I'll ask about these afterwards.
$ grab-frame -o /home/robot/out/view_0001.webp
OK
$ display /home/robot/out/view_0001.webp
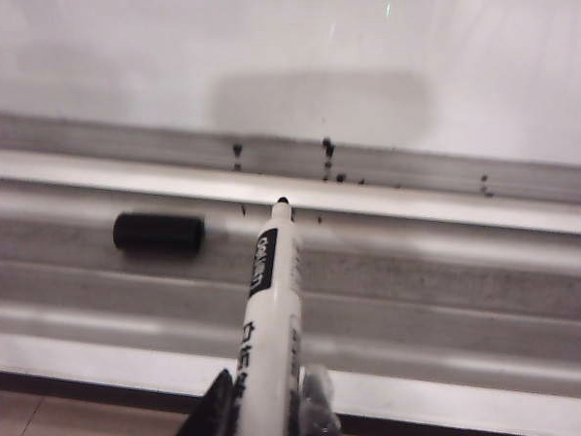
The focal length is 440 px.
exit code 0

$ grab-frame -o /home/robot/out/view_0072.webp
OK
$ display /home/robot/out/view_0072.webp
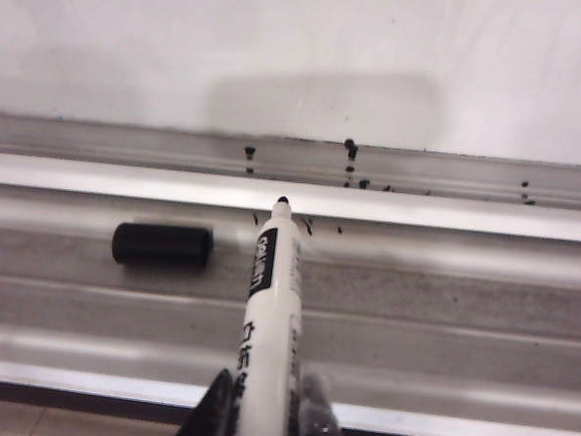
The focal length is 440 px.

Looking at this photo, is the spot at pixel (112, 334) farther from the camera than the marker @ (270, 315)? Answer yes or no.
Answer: Yes
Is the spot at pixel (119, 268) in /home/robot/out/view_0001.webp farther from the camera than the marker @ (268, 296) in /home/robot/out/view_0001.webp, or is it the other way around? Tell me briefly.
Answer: The more distant is the spot at pixel (119, 268) in /home/robot/out/view_0001.webp.
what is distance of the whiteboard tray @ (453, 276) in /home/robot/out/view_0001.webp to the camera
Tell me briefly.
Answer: About 173 millimetres.
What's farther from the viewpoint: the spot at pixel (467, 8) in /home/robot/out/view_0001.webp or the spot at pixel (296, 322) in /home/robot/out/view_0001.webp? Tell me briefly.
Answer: The spot at pixel (467, 8) in /home/robot/out/view_0001.webp, I'd say.
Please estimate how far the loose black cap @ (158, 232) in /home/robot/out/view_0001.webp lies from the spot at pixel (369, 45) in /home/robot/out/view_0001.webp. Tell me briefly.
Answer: Roughly 105 millimetres.
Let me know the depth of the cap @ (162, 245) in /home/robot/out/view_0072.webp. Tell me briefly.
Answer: Close to 160 millimetres.
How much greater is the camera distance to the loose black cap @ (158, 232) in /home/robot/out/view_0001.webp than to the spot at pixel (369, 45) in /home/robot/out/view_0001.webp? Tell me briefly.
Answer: 32 millimetres farther.
